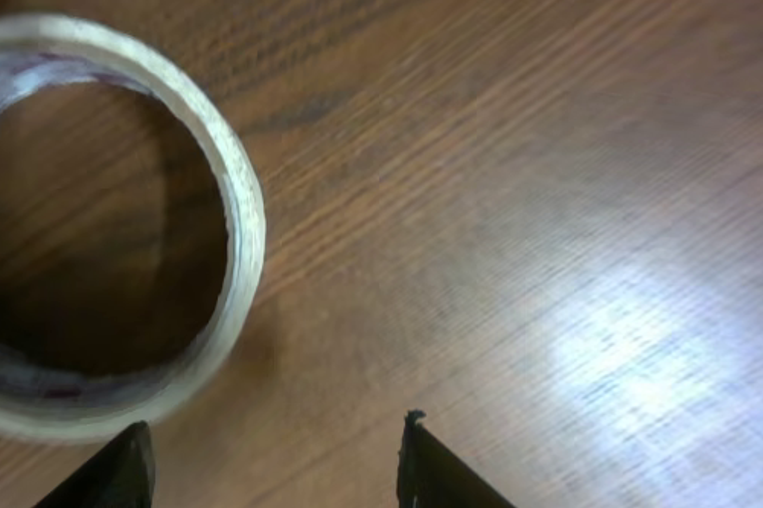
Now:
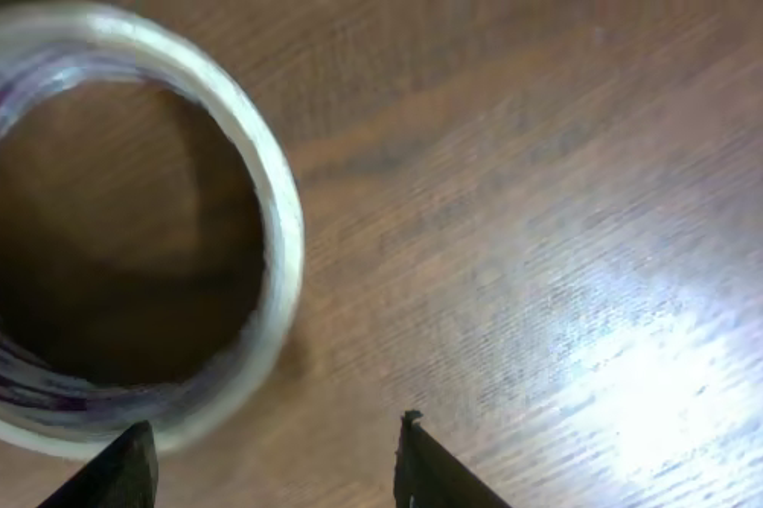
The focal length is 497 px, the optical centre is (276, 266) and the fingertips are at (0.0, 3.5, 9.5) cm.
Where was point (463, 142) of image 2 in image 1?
[377, 89]
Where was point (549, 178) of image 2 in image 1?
[459, 119]
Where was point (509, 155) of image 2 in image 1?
[420, 100]
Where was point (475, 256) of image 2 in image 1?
[399, 197]
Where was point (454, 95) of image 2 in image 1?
[365, 45]
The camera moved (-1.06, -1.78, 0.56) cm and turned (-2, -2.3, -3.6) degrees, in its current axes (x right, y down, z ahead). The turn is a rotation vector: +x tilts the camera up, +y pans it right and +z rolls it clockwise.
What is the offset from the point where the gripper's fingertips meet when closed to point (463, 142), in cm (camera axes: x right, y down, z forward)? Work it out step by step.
Match in image 1: (377, 89)
Lens distortion: small
With the camera's turn undone = (377, 89) rotated by (2, 2.3, 3.6) degrees = (411, 75)
Disparity in y = 75 - 142 = -67 px
Pixels from centre = 75 - 266 = -191 px
Depth = (focal length * move down - pixels from centre * move ahead) / disparity = (497 * (-1.78) - (-191) * 0.56) / (-67) = (-884.66 - (-106.96)) / (-67) = -777.7 / (-67) = 11.6 cm
Right of the camera = (x - centre x) * depth / focal length = (463 - 276) * 11.6 / 497 = 4.4 cm
Down from the camera = (y - centre y) * depth / focal length = (142 - 266) * 11.6 / 497 = -2.9 cm
From the fingertips = (right, down, depth) - fingertips = (4.4, -2.9, 11.6) - (0.0, 3.5, 9.5) = (4.4, -6.4, 2.1) cm
Is that point where the fingertips would close? no
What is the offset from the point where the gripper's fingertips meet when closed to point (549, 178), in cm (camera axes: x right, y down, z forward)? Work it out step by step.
Match in image 1: (459, 119)
Lens distortion: small
With the camera's turn undone = (459, 119) rotated by (2, 2.3, 3.6) degrees = (494, 110)
Disparity in y = 110 - 178 = -68 px
Pixels from centre = 110 - 266 = -156 px
Depth = (focal length * move down - pixels from centre * move ahead) / disparity = (497 * (-1.78) - (-156) * 0.56) / (-68) = (-884.66 - (-87.36)) / (-68) = -797.3 / (-68) = 11.7 cm
Right of the camera = (x - centre x) * depth / focal length = (549 - 276) * 11.7 / 497 = 6.4 cm
Down from the camera = (y - centre y) * depth / focal length = (178 - 266) * 11.7 / 497 = -2.1 cm
From the fingertips = (right, down, depth) - fingertips = (6.4, -2.1, 11.7) - (0.0, 3.5, 9.5) = (6.4, -5.6, 2.2) cm
Is that point where the fingertips would close? no
